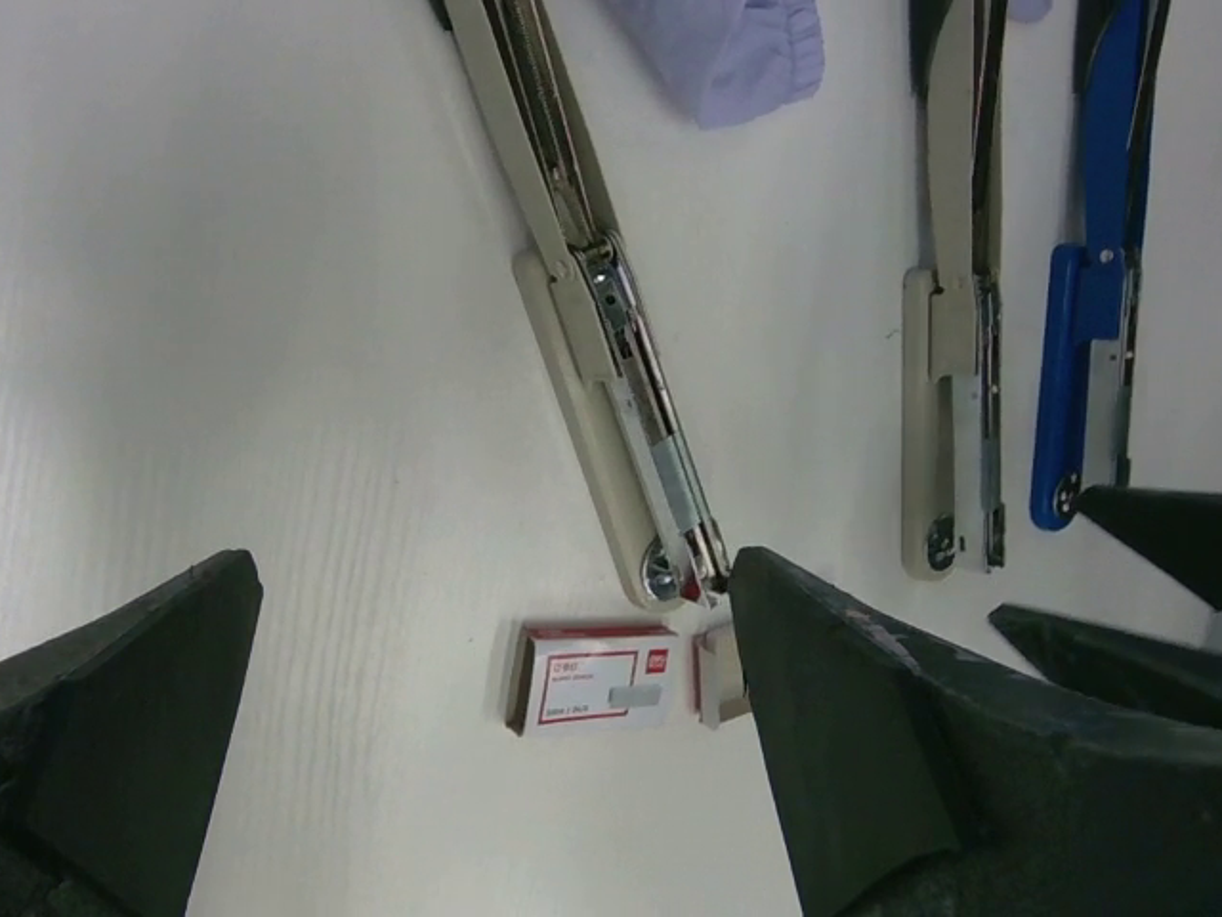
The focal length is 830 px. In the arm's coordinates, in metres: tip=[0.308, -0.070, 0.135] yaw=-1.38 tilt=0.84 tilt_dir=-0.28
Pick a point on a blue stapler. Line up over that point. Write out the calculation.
Blue stapler: pixel (1095, 277)
Going straight down, the gripper lands at: (316, 466)
Gap right in the image ≈ 0.388 m
Gap up in the image ≈ 0.066 m
Image right, in the arm's axes = (cos(yaw), sin(yaw)) = (cos(-1.38), sin(-1.38)) = (0.190, -0.982)
Image up, in the arm's axes = (-sin(yaw), cos(yaw)) = (0.982, 0.190)
Move = gap right · image right + gap up · image up = 0.388 · (0.190, -0.982) + 0.066 · (0.982, 0.190) = (0.139, -0.368) m
Target = tip + move = (0.308, -0.070) + (0.139, -0.368) = (0.447, -0.438) m
Length of the move = √(0.139² + (-0.368)²) = 0.393 m
Lined up to begin with (within 0.02 m)? 0.393 ≥ 0.02, so no
